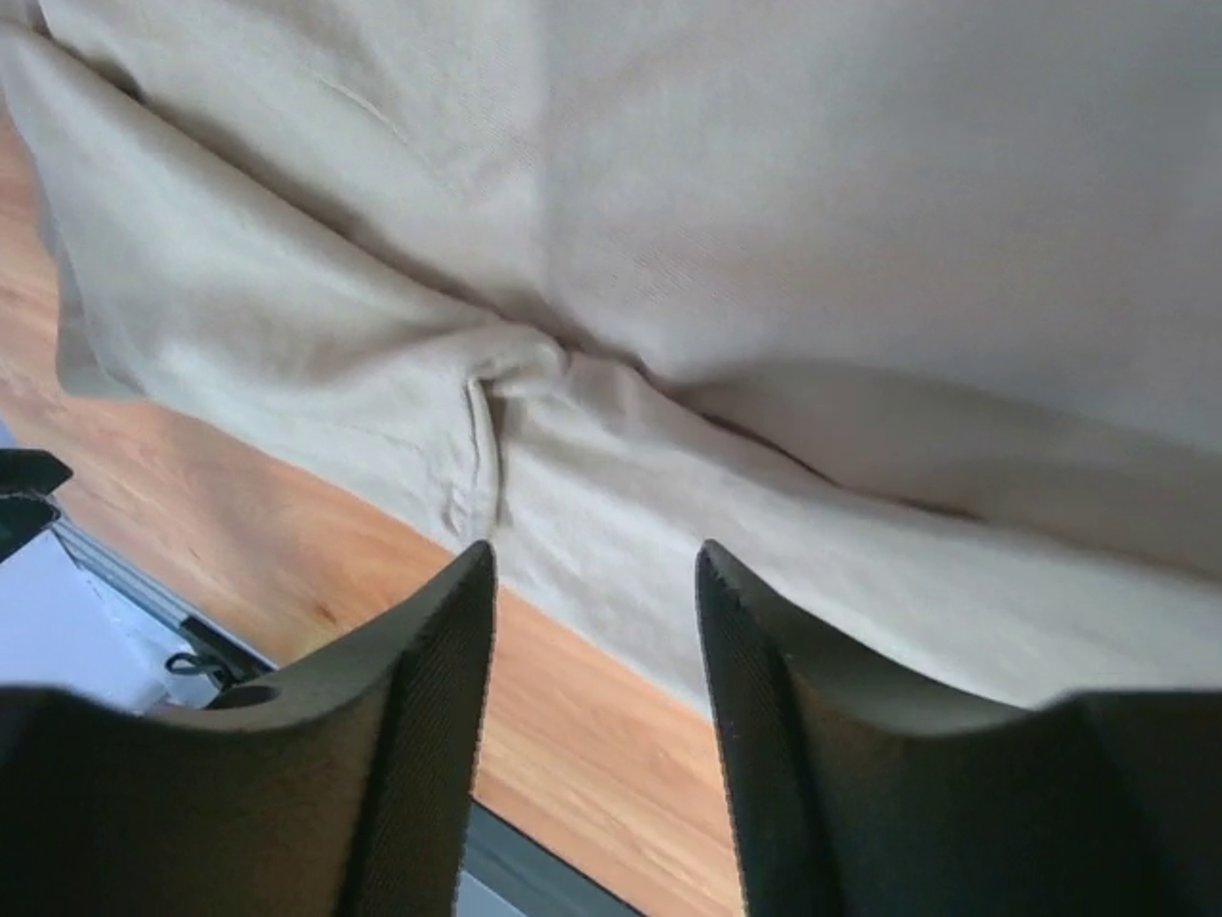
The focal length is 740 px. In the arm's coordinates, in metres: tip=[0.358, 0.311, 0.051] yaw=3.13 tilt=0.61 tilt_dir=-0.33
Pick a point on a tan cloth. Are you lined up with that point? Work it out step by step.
Tan cloth: at (451, 253)
Where the gripper would land if lowered vertically: (662, 484)
Offset right in the image: about -0.055 m
Offset up in the image: about 0.041 m
Image right, in the arm's axes = (cos(yaw), sin(yaw)) = (cos(3.13), sin(3.13)) = (-1.000, 0.012)
Image up, in the arm's axes = (-sin(yaw), cos(yaw)) = (-0.012, -1.000)
Move = offset right * image right + offset up * image up = -0.055 * (-1.000, 0.012) + 0.041 * (-0.012, -1.000) = (0.055, -0.042) m
Goal = tip + move = (0.358, 0.311) + (0.055, -0.042) = (0.413, 0.269) m
Length of the move = sqrt(0.055^2 + (-0.042)^2) = 0.069 m
Lined up (within 0.02 m)? 0.069 >= 0.02, so no
